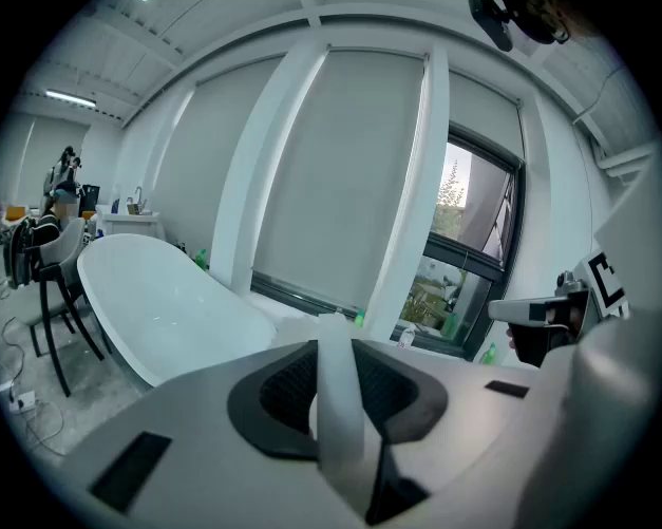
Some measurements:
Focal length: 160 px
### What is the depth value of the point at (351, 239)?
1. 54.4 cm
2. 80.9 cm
2

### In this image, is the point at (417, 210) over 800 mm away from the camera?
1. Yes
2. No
2

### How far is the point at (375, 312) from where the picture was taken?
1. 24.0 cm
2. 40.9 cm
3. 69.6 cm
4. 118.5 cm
3

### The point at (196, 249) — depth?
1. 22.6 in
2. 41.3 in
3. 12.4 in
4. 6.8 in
2

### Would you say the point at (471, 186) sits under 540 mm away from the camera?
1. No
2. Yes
1

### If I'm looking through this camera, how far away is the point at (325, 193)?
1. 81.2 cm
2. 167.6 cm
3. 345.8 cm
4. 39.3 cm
1

